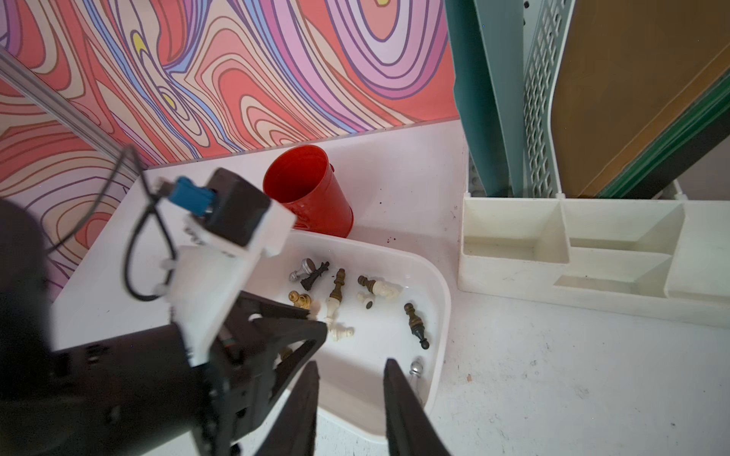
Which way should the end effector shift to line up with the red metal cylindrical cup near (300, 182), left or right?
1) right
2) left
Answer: 2
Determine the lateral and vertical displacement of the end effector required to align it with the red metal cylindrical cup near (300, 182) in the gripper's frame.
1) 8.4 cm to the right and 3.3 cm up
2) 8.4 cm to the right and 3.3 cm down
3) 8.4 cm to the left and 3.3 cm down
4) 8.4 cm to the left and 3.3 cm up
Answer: 3
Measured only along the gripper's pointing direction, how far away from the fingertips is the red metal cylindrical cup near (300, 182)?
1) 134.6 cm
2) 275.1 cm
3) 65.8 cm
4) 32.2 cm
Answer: 4
